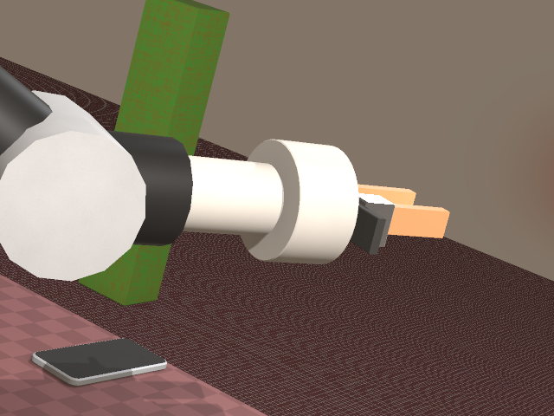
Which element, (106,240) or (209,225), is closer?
(106,240)

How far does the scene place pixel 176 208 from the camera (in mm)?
700

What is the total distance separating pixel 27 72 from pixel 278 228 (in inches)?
251.89

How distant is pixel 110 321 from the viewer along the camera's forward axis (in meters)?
3.563

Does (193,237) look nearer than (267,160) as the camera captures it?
No

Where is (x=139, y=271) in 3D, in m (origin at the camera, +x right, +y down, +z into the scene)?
(-0.400, 0.185, 3.717)

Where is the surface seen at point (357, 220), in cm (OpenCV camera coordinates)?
(4.8, 0.7, 75.7)

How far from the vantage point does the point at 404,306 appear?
4.496 meters

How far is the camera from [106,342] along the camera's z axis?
136.5 cm

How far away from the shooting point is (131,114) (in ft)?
12.019

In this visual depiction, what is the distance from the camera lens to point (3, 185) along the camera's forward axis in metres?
0.637

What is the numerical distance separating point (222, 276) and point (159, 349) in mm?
837

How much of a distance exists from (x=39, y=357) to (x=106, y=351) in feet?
0.281

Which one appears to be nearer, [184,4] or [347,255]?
[184,4]

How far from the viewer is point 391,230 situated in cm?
79.1

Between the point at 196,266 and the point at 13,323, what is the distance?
9.591 feet

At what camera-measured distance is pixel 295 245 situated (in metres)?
0.746
